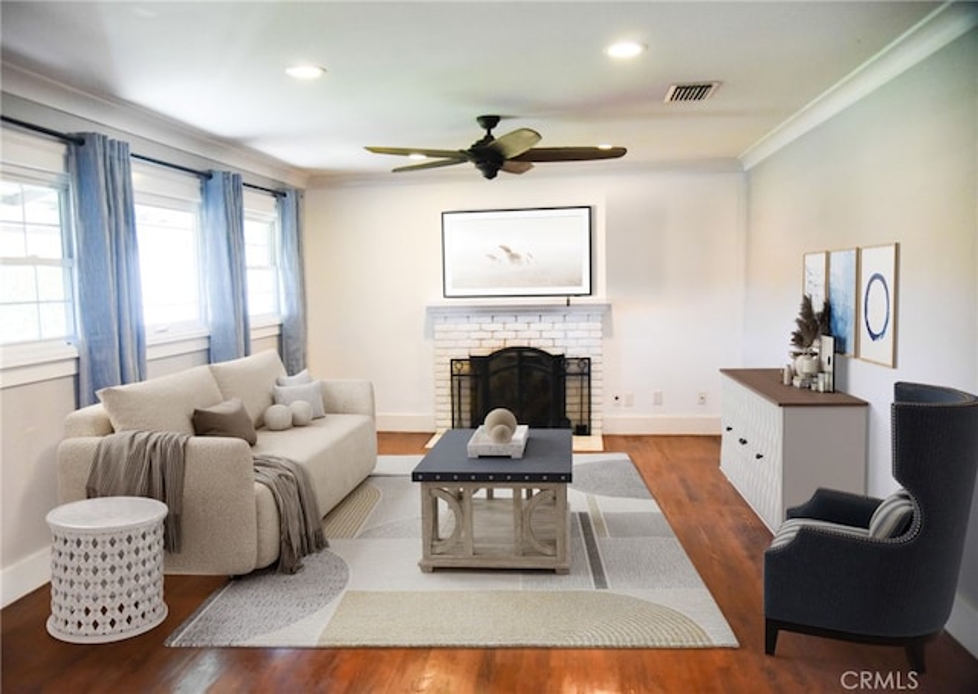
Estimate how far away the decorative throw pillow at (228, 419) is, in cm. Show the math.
Edges: (191, 417), (255, 430)
Physical size ≈ 35.1 cm
Size in pixels = √((255 - 191)² + (430 - 417)²) = 65 px
Focal length ≈ 740 px
Depth = focal length · physical size / size in pixels = 740 · 35.1 / 65 = 399.6 cm
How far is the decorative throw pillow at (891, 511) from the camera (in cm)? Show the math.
Edges: (906, 491), (871, 537)
Physical size ≈ 19.6 cm
Size in pixels = √((906 - 871)² + (537 - 491)²) = 58 px
Depth = focal length · physical size / size in pixels = 740 · 19.6 / 58 = 250.1 cm
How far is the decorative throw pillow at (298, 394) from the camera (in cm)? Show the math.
Edges: (272, 399), (323, 399)
Physical size ≈ 33.6 cm
Size in pixels = 323 - 272 = 51 px
Depth = focal length · physical size / size in pixels = 740 · 33.6 / 51 = 487.5 cm
